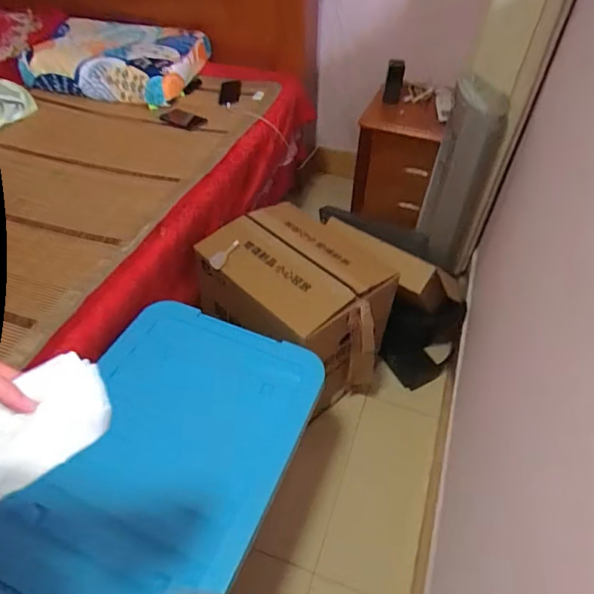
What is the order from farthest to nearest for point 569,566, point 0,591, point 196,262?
point 569,566 → point 196,262 → point 0,591

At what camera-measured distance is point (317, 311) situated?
1035mm

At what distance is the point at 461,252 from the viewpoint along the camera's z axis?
5.050 ft

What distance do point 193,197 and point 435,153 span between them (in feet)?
2.607

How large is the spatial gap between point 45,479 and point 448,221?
4.193ft

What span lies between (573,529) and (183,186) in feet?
4.792

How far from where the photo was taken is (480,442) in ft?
5.428

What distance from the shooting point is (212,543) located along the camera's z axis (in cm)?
76.5

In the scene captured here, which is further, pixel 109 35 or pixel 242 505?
pixel 109 35

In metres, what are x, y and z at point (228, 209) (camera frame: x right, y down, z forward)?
(-0.180, -0.229, 1.216)

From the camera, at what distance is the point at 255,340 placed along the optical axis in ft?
3.315

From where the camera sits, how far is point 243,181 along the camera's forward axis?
1.300m

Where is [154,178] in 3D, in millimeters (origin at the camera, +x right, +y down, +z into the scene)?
(-377, -314, 1233)

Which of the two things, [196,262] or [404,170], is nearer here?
[196,262]

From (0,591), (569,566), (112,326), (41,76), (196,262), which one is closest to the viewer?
(0,591)

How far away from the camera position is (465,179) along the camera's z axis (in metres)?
1.371

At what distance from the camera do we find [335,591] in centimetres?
108.2

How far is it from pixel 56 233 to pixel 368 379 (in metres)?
0.918

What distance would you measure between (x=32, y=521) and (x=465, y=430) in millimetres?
1412

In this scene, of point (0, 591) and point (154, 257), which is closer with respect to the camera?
point (0, 591)

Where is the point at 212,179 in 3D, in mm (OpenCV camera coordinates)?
(-231, -322, 1284)

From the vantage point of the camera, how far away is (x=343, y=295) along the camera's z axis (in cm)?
104.8

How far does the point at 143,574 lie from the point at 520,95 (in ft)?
4.346
